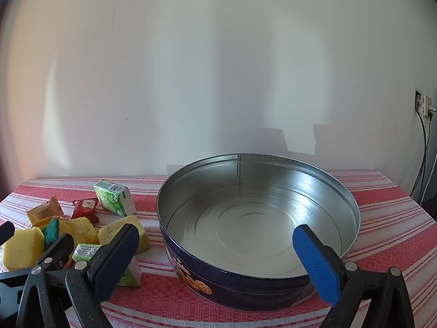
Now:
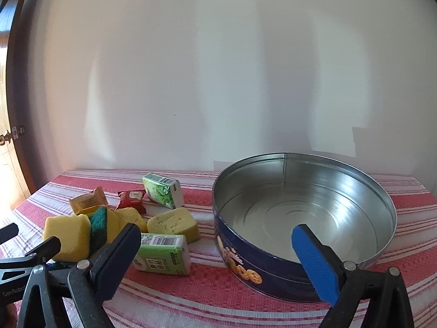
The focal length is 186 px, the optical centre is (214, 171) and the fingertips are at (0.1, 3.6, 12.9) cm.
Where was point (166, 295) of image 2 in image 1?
[120, 307]
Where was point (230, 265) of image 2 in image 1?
[180, 275]
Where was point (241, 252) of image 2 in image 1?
[187, 263]
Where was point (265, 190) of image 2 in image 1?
[218, 193]
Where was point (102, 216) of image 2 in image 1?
[54, 228]
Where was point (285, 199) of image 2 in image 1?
[239, 202]
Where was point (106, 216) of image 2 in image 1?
[58, 228]
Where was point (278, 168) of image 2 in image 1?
[231, 170]
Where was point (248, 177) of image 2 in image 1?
[199, 180]
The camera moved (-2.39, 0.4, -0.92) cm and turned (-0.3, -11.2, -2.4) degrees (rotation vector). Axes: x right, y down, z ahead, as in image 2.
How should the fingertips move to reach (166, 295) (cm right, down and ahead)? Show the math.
In image 1: (120, 307)
Lens distortion: too large to triangulate
Depth by eye ≈ 16.2 cm
Right of the camera ≈ -5.1 cm
Down from the camera ≈ 13.3 cm
Offset = (right, down, depth) - fingertips = (-5.1, 13.3, 16.2) - (0.1, 3.6, 12.9) = (-5.2, 9.7, 3.3) cm
If I closed now, would that point be between the fingertips? no
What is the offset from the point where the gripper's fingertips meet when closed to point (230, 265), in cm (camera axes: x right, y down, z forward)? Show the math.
In image 1: (180, 275)
Lens distortion: too large to triangulate
Depth by eye ≈ 18.6 cm
Right of the camera ≈ 1.8 cm
Down from the camera ≈ 10.5 cm
Offset = (right, down, depth) - fingertips = (1.8, 10.5, 18.6) - (0.1, 3.6, 12.9) = (1.7, 6.9, 5.7) cm
If I closed now, would that point be between the fingertips? no
